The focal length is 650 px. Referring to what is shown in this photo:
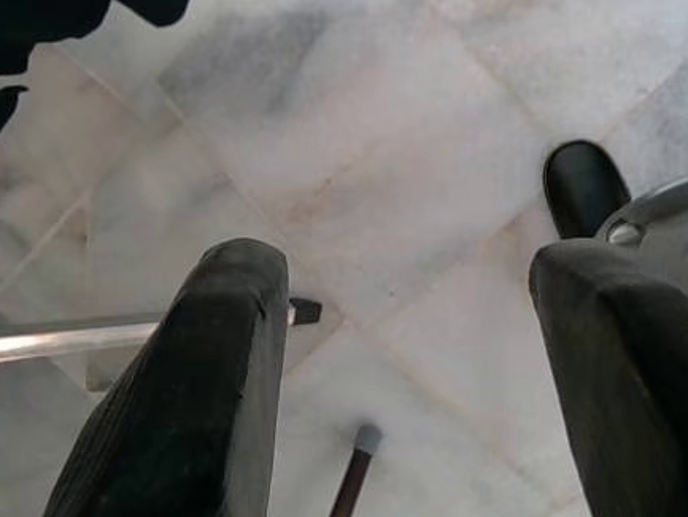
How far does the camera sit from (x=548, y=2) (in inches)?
22.60

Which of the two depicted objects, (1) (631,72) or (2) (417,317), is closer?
(1) (631,72)

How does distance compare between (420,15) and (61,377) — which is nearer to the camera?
(420,15)

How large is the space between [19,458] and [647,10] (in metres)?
0.866

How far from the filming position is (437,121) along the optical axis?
61.7cm

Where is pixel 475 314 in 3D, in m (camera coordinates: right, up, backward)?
(0.131, -0.055, -0.644)

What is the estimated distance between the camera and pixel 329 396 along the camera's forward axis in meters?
0.697

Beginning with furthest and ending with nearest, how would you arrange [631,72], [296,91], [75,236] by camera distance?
[75,236] > [296,91] > [631,72]

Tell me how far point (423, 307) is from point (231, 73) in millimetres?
309

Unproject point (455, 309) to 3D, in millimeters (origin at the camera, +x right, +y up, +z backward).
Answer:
(111, -51, -647)

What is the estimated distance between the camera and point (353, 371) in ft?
2.248

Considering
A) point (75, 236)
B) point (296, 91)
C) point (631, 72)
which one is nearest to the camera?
point (631, 72)

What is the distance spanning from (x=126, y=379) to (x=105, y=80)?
27.64 inches

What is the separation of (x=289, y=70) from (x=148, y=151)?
18.1cm

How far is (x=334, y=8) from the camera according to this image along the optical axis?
0.620 m

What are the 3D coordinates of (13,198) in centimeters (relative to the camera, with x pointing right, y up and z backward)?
(-38.1, 7.0, -75.1)

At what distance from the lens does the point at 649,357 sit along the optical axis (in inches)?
2.53

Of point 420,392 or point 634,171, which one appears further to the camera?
point 420,392

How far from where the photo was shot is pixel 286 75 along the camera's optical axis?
2.112ft

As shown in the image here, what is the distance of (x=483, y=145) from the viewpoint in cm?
61.2

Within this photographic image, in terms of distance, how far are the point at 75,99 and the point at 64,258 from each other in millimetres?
180

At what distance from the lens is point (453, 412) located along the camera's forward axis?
668 mm

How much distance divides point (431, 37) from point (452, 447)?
1.358 ft
